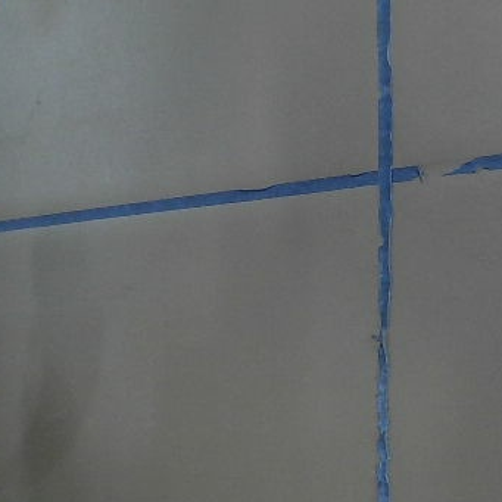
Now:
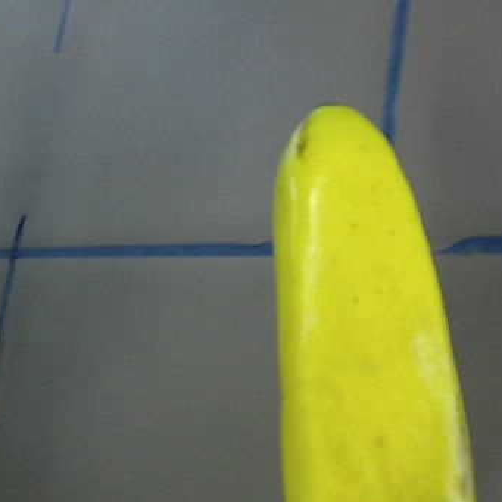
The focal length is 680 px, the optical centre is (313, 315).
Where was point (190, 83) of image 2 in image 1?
[161, 46]
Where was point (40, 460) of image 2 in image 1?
[38, 429]
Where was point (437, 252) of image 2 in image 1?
[447, 174]
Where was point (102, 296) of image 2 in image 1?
[89, 259]
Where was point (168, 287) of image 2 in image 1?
[169, 240]
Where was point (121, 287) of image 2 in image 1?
[111, 247]
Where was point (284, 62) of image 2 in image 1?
[265, 22]
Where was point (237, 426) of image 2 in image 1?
[270, 353]
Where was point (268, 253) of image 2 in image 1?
[277, 195]
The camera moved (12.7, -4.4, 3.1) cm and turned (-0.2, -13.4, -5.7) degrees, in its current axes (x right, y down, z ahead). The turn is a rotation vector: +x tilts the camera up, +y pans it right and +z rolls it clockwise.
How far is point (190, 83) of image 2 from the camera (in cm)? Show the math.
In image 1: (161, 46)
Lens distortion: small
Corrected for the turn = (161, 46) rotated by (0.2, 13.4, 5.7) degrees = (349, 43)
Parallax in x = 349 - 190 = 159 px
Pixels from centre = 349 - 313 = 36 px
Depth = (focal length · move right - pixels from centre · move ahead) / parallax = (680 · 12.7 - 36 · 3.1) / 159 = (8636 - 111.6) / 159 = 8524.4 / 159 = 53.6 cm
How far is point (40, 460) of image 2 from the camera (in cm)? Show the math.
In image 1: (38, 429)
Lens distortion: small
Corrected for the turn = (38, 429) rotated by (0.2, 13.4, 5.7) degrees = (201, 401)
Parallax in x = 201 - 40 = 161 px
Pixels from centre = 201 - 313 = -112 px
Depth = (focal length · move right - pixels from centre · move ahead) / parallax = (680 · 12.7 - (-112) · 3.1) / 161 = (8636 - (-347.2)) / 161 = 8983.2 / 161 = 55.8 cm
